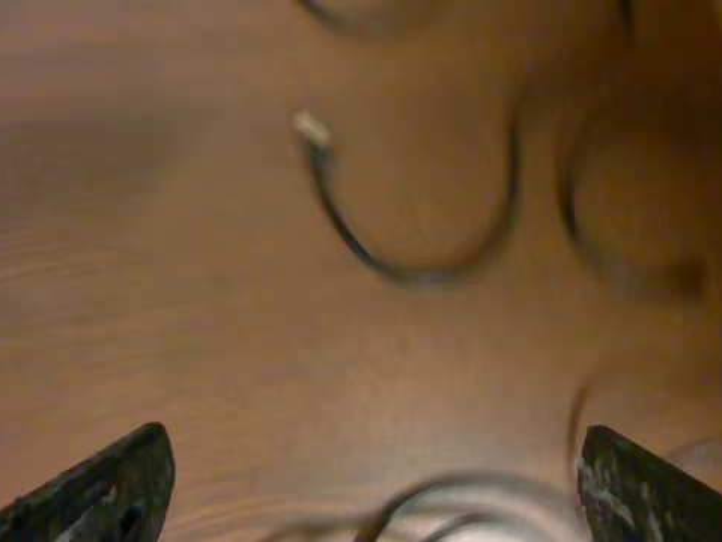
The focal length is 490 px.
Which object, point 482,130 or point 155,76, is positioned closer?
point 155,76

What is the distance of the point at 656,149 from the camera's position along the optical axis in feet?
1.229

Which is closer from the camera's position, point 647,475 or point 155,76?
point 647,475

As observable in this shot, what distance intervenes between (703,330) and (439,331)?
0.662ft

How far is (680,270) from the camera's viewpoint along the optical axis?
0.355m

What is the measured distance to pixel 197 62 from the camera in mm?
333

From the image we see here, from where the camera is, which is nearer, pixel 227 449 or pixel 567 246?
pixel 227 449

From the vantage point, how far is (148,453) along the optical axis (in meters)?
0.084

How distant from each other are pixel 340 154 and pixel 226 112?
0.265 ft

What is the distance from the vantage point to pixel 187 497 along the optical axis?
0.276 m

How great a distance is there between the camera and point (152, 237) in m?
0.304

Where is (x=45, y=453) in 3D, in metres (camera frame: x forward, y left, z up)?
(0.271, 0.172, -0.100)

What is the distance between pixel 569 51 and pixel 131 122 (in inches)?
13.03

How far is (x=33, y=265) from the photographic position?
0.954 ft

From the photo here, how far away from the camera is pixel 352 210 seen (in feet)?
1.071

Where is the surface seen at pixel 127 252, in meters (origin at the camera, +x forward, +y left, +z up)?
(0.300, 0.141, 0.011)

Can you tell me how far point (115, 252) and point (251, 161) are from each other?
0.101m

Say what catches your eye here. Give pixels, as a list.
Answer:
- curved cable (405,277)
